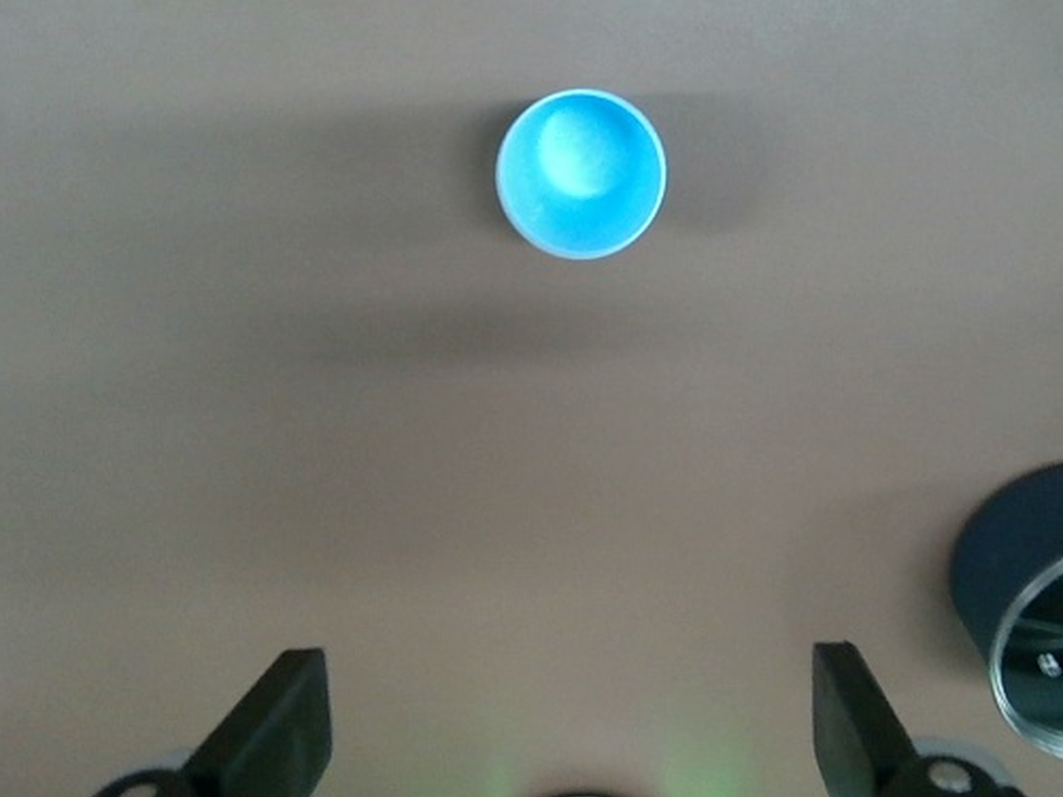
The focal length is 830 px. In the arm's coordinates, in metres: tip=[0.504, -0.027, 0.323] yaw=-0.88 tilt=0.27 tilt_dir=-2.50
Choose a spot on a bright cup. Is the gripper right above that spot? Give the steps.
Bright cup: at (583, 156)
Where the gripper would land: (610, 244)
Offset right in the image ≈ -0.013 m
Offset up in the image ≈ 0.052 m
Image right, in the arm's axes = (cos(yaw), sin(yaw)) = (cos(-0.88), sin(-0.88)) = (0.637, -0.771)
Image up, in the arm's axes = (-sin(yaw), cos(yaw)) = (0.771, 0.637)
Move = offset right · image right + offset up · image up = -0.013 · (0.637, -0.771) + 0.052 · (0.771, 0.637) = (0.032, 0.043) m
New position = tip + move = (0.504, -0.027) + (0.032, 0.043) = (0.536, 0.016) m
Length of the move = √(0.032² + 0.043²) = 0.054 m
Lined up (within 0.02 m)? 0.054 ≥ 0.02, so no
